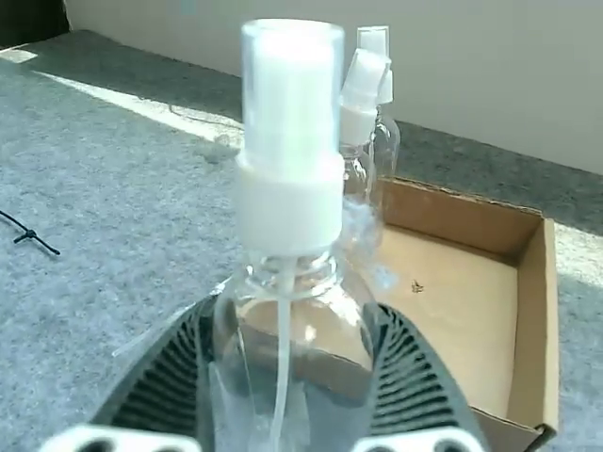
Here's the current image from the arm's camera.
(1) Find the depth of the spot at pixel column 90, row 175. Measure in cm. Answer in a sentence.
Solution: From where the picture was taken, the spot at pixel column 90, row 175 is about 36.8 cm away.
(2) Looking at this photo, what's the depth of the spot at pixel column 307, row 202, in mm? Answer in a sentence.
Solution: From the lens, the spot at pixel column 307, row 202 is about 89 mm away.
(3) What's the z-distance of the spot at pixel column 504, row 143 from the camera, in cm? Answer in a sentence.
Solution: Looking through the camera, the spot at pixel column 504, row 143 is about 43.2 cm away.
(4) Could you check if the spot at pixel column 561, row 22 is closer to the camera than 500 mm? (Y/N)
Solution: Y.
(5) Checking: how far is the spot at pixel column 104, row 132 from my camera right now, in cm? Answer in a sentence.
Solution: Looking through the camera, the spot at pixel column 104, row 132 is about 42.7 cm away.
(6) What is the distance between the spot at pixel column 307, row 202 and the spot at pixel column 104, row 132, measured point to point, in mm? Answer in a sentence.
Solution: The straight-line distance between the spot at pixel column 307, row 202 and the spot at pixel column 104, row 132 is 407 mm.
